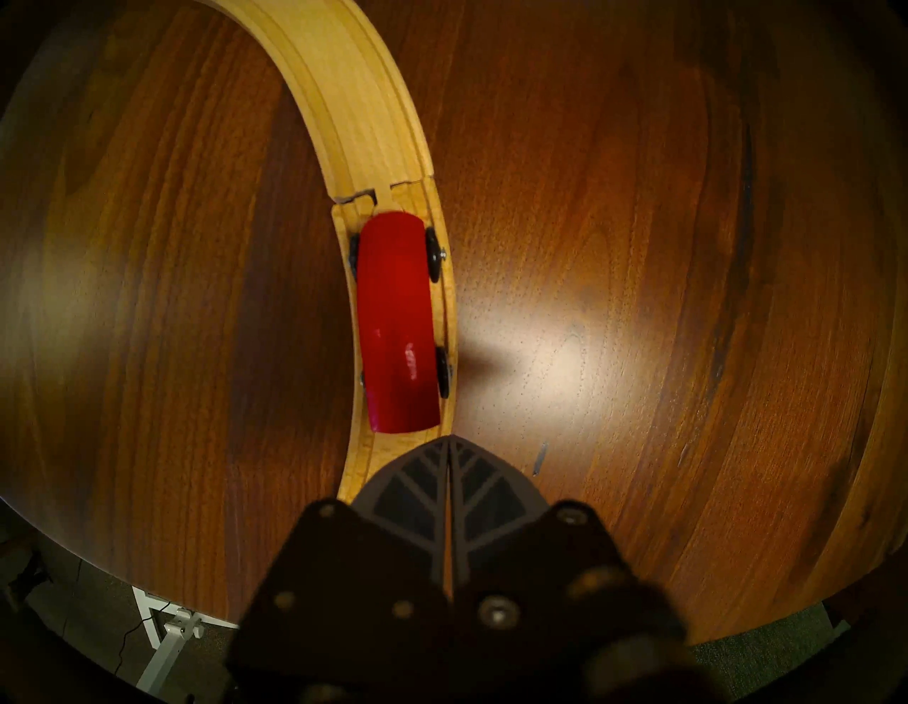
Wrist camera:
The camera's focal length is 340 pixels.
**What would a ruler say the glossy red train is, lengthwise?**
3.0 in.

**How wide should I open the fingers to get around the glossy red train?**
1.0 in.

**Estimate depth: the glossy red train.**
4.3 in.

